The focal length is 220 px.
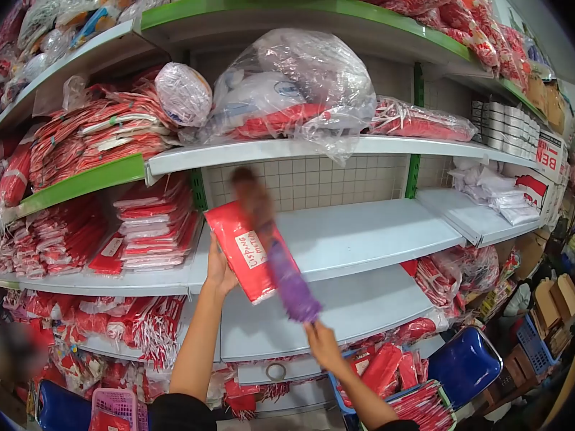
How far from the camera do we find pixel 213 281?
1.347 ft

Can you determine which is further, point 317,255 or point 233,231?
point 317,255

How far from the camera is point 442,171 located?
915 millimetres

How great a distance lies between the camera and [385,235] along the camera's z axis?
25.00 inches

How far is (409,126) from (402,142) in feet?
0.247

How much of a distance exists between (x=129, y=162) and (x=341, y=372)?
0.547 metres

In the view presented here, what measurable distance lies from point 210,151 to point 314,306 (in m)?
0.353

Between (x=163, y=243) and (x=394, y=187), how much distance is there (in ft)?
2.976

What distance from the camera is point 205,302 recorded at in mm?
380

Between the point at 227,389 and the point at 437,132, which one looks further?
the point at 227,389

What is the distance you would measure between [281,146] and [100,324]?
952 millimetres

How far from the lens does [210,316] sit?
371 mm

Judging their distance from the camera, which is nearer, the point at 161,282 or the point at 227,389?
the point at 161,282

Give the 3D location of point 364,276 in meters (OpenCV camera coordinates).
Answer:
(0.357, 0.281, 0.950)

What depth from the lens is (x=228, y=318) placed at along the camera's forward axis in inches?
31.75

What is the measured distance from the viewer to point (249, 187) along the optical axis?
46.6cm

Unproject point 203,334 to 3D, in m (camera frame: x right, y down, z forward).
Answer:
(-0.149, 0.216, 0.338)

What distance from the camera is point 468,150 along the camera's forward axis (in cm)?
44.1

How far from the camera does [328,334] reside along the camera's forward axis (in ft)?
1.285

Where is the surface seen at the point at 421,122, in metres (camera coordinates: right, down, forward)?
(0.330, -0.225, 0.433)

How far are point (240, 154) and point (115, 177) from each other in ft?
0.808

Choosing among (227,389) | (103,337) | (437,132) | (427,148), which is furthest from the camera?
(227,389)

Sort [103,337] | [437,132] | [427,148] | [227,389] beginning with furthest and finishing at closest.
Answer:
[227,389]
[103,337]
[437,132]
[427,148]
